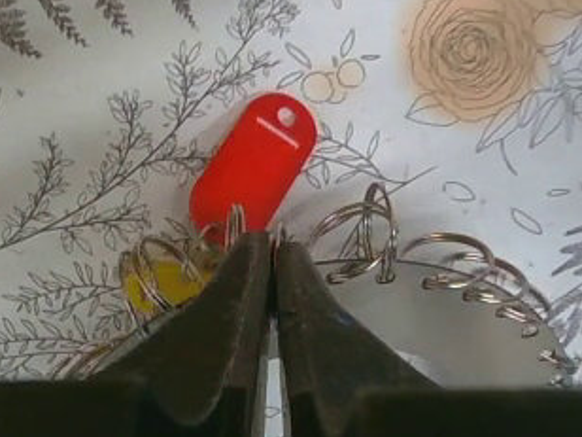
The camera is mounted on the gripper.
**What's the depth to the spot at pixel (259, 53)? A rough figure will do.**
0.21 meters

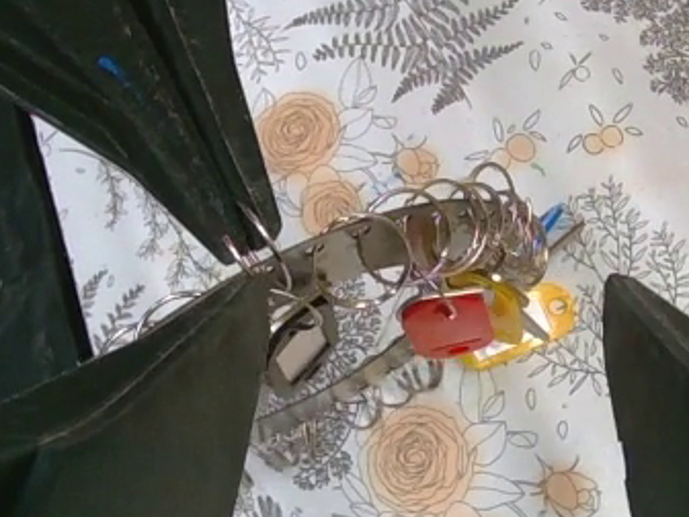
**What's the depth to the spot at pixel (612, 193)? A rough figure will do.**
0.31 meters

